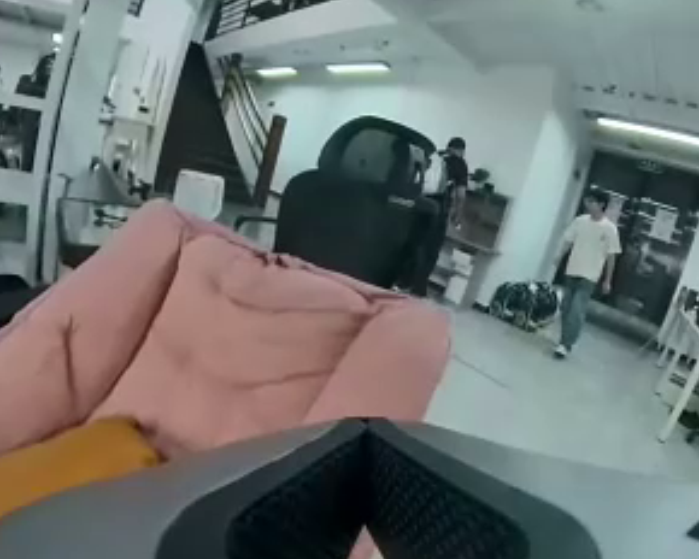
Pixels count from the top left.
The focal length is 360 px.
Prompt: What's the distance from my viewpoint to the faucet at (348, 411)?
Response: No faucet in view, so I can't say.

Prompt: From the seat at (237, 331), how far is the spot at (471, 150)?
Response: 14.0 feet

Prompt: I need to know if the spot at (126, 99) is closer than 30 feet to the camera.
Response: Yep

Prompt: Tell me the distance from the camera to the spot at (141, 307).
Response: 2.0 feet

